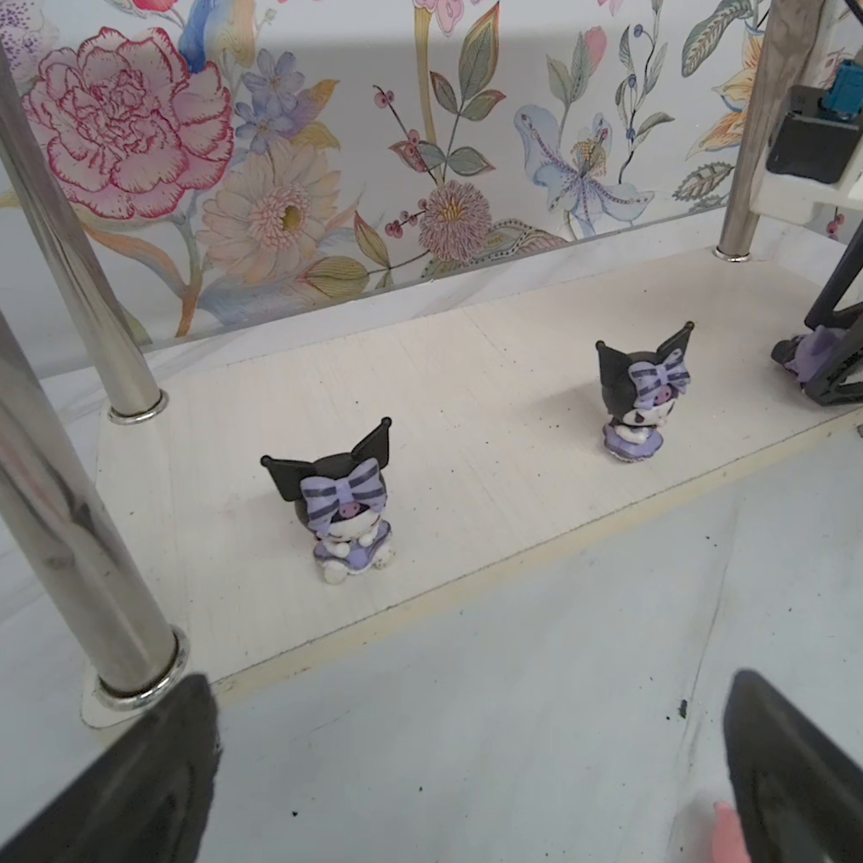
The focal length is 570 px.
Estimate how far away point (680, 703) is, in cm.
26.9
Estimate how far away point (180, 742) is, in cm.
8.4
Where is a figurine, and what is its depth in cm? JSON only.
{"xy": [335, 488], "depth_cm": 21.6}
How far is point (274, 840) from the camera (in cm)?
22.8
